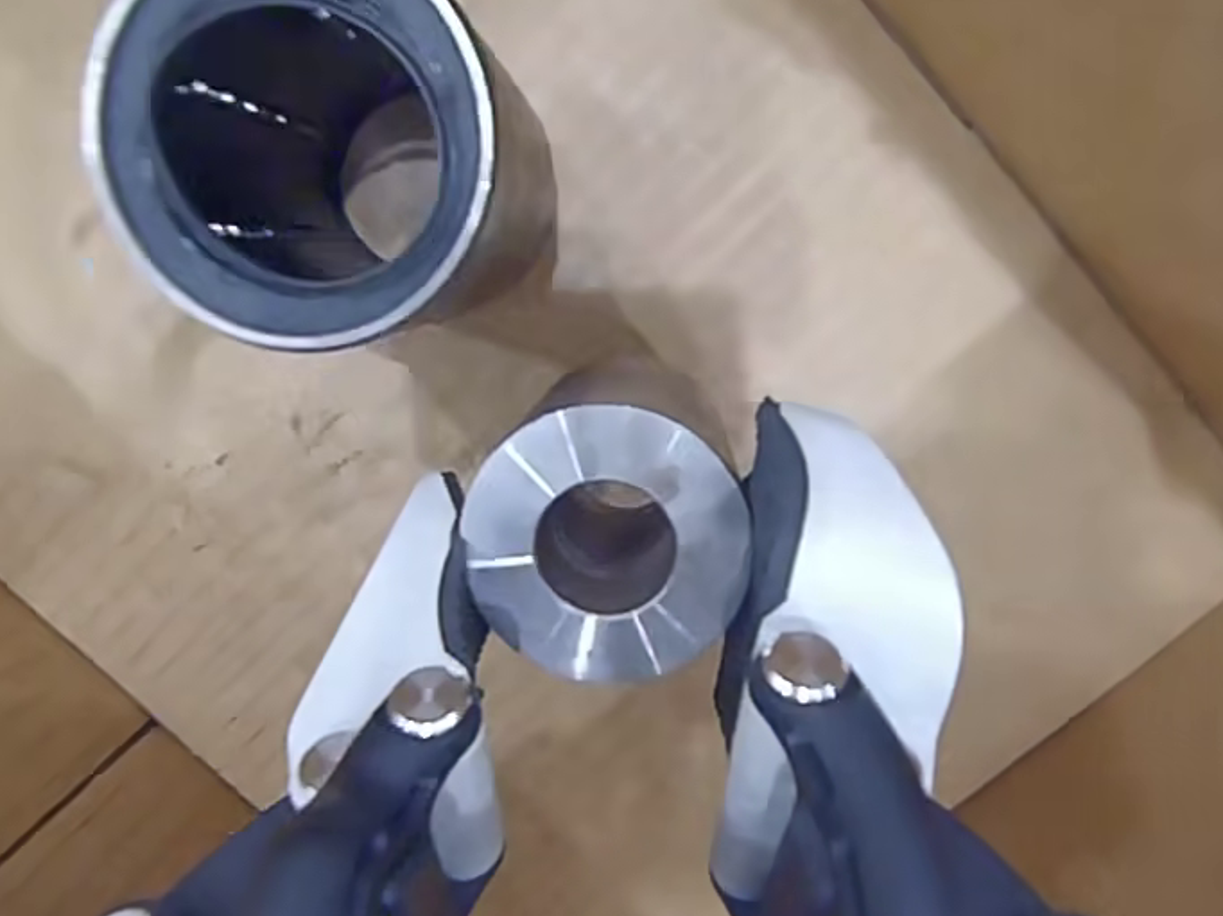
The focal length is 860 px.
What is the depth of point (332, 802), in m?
0.08
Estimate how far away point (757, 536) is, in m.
0.11
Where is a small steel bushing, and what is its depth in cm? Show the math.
Pixel: (526, 601)
Endpoints: (538, 405), (677, 666)
Span in pixels = sqrt((677 - 538)**2 + (666 - 405)**2) = 296 px
Real span ~ 3.7 cm
Distance = focal length * real span / span in pixels = 860 * 3.7 / 296 = 10.8 cm
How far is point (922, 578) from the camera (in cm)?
9.6
